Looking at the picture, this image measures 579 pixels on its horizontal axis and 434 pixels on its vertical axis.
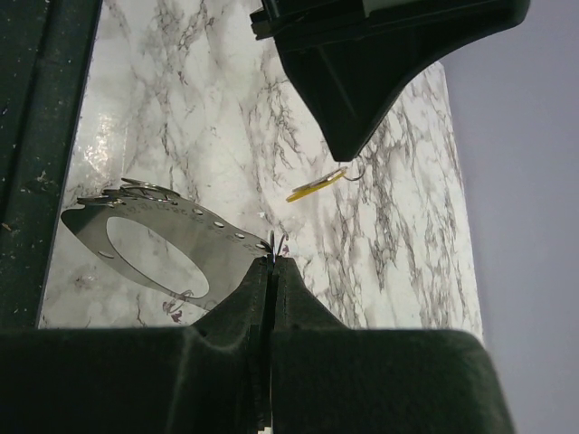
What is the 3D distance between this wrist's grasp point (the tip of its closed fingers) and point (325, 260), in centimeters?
27.1

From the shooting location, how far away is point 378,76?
156mm

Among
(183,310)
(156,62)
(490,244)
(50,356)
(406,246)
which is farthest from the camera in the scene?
(490,244)

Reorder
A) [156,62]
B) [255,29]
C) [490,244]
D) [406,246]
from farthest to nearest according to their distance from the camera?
[490,244], [406,246], [156,62], [255,29]

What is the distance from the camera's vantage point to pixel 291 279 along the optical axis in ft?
0.366

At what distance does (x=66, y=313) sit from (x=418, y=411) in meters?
0.266

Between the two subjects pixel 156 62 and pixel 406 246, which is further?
pixel 406 246

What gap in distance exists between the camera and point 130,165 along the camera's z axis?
0.286 metres

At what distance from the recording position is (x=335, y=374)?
0.099 ft

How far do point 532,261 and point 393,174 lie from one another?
0.323m

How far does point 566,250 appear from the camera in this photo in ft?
1.983

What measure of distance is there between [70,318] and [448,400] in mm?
268

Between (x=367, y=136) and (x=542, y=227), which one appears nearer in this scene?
(x=367, y=136)

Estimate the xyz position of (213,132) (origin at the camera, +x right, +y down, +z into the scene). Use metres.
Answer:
(-0.077, -0.086, 0.348)

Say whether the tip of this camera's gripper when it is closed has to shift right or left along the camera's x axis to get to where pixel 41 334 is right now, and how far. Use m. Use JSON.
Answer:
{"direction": "left", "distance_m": 0.018}

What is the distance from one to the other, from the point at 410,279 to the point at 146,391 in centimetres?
53.9

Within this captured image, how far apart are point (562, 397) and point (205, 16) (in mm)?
760

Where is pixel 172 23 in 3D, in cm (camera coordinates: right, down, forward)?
(-11.7, -19.2, 34.3)

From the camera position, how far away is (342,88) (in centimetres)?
17.1

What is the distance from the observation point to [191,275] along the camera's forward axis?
0.985 ft

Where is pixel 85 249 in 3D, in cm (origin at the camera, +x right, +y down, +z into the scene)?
(-14.8, 2.1, 25.1)

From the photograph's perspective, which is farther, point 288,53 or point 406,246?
point 406,246

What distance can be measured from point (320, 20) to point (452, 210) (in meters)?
0.631

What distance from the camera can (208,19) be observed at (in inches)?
14.79

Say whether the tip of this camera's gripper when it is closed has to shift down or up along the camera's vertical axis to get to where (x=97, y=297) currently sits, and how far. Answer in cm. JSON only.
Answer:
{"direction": "down", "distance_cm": 3.5}

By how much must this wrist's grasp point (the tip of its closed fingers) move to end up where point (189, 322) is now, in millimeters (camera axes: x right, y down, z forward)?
(-78, 65, 141)

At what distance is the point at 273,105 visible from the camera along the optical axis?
1.356 feet
